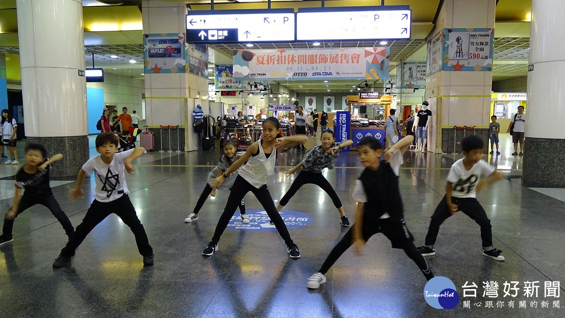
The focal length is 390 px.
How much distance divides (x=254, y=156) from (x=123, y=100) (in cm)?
3341

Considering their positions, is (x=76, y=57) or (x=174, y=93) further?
(x=174, y=93)

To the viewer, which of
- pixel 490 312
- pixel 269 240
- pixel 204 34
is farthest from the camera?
pixel 204 34

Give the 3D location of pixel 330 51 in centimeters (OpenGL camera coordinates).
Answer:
(173, 388, -1420)

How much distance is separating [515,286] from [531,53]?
7044mm

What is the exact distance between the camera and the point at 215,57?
76.9 feet

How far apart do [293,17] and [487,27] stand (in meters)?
8.59

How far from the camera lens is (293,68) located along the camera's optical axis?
1446cm

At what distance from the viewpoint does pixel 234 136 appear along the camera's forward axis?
1636 centimetres

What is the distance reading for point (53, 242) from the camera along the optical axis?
4.73m

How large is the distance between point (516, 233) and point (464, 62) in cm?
1124

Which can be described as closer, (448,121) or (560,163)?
(560,163)

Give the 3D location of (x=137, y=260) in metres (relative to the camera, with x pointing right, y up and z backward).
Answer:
(-1.54, -1.07, -4.16)

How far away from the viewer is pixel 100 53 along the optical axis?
22258 mm

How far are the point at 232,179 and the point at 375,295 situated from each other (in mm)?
2544

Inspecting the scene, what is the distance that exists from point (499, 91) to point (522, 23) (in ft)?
103

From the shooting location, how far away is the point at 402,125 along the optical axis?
2175 cm

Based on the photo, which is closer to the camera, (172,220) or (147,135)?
(172,220)

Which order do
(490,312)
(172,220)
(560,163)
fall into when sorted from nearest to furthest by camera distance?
(490,312) → (172,220) → (560,163)

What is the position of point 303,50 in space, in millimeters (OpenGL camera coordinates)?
(766, 3934, -14253)

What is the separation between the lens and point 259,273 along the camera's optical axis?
3.79 metres

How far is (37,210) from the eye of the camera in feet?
20.7

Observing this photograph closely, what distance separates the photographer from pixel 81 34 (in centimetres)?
974
